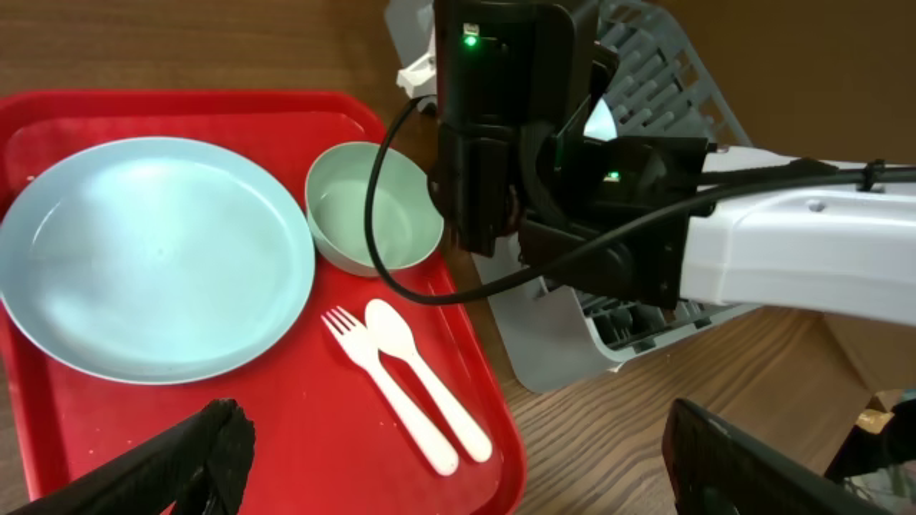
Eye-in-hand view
Relative to the hand, does the bowl at pixel x=408, y=223 fall on the left or right?
Left, I think.

Which way to the plate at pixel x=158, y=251 from the tool tip, left or right?
Left!

If I want the fingers aimed exactly at the red tray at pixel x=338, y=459, how do I shift them without going forward (cm)? A rough figure will do.
The offset is 8 cm to the left and 20 cm down.

Along the line the hand is pointing, how far ahead of the fingertips does the bowl at pixel x=408, y=223 lie (cm)? A rough figure will do.
Approx. 33 cm.

Does the TCP fall short of the plate after 50 cm along its heading? (yes/no)
no

How much reach is still needed along the approach axis to get level with the red tray (cm)? A rough figure will do.
Around 16 cm to go.

